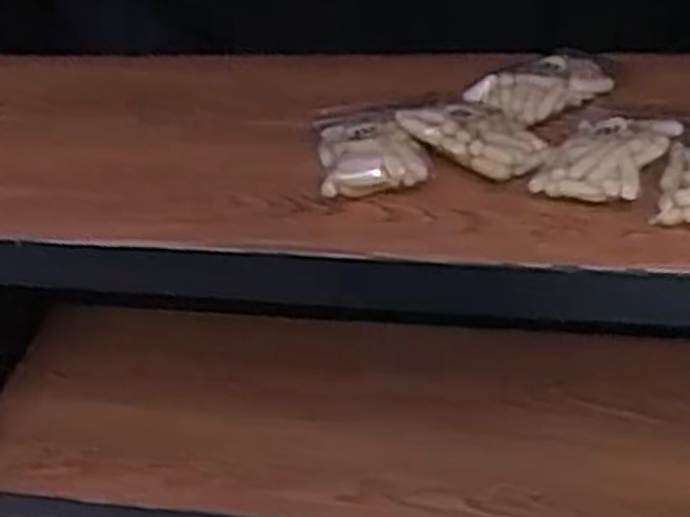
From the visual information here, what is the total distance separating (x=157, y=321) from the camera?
1.243 m

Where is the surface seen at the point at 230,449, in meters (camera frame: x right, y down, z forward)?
(-0.128, 0.214, 1.015)

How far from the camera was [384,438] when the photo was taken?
3.377ft

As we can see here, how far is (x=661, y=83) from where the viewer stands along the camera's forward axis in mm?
809

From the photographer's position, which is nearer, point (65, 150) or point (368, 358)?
point (65, 150)

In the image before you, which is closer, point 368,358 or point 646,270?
point 646,270

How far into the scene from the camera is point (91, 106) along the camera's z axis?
3.038 feet

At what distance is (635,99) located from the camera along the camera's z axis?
0.795 metres

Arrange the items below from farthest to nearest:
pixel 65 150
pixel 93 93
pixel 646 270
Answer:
1. pixel 93 93
2. pixel 65 150
3. pixel 646 270

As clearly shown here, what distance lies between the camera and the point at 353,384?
1.121 meters

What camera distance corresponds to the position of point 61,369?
1.141 meters

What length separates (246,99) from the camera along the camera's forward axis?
0.885 metres

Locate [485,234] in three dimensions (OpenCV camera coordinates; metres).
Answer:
(0.105, -0.017, 0.681)

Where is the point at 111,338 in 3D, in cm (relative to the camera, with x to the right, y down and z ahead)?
(-30.5, 10.6, 120.4)

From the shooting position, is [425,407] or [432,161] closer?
[432,161]

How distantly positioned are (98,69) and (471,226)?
0.489 meters

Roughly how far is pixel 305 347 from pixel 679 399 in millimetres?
464

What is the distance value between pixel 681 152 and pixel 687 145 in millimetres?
11

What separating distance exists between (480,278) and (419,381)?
0.486 metres

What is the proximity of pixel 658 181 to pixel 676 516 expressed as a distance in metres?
0.385

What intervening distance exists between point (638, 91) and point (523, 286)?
0.833 feet

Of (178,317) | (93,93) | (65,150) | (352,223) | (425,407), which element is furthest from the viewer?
(178,317)

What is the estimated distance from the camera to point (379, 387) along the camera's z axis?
43.98 inches
